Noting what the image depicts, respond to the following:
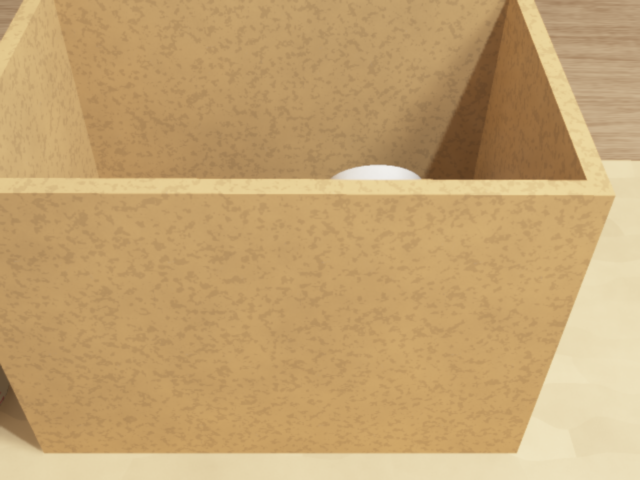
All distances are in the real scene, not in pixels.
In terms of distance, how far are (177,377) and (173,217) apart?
0.404ft

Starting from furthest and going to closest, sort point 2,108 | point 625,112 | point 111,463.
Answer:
point 625,112
point 111,463
point 2,108

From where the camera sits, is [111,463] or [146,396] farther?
[111,463]

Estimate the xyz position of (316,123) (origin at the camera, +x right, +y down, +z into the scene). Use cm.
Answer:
(-0.2, -8.2, 53.5)

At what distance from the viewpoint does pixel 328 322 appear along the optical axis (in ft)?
1.279

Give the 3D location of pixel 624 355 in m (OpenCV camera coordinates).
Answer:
(0.216, 0.082, 0.540)

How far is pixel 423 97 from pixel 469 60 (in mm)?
40

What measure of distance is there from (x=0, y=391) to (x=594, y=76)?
1794mm

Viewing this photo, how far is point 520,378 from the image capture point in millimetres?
426

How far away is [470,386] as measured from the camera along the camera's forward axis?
0.431 meters

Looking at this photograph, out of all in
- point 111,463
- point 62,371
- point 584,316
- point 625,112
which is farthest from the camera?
point 625,112

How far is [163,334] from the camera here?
0.396 m

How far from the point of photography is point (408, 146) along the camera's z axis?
550 mm

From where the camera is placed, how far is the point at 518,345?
0.404m

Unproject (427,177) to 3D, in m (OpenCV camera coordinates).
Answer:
(0.081, -0.047, 0.570)

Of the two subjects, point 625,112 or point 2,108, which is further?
point 625,112

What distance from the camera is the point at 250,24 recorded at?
0.480 meters

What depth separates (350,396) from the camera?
1.436 feet

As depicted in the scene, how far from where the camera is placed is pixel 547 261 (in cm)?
35.8

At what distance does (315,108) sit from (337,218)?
0.205 m

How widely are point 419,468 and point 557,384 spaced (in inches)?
4.68

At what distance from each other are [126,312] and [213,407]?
3.71 inches

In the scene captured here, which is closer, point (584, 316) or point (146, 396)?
point (146, 396)
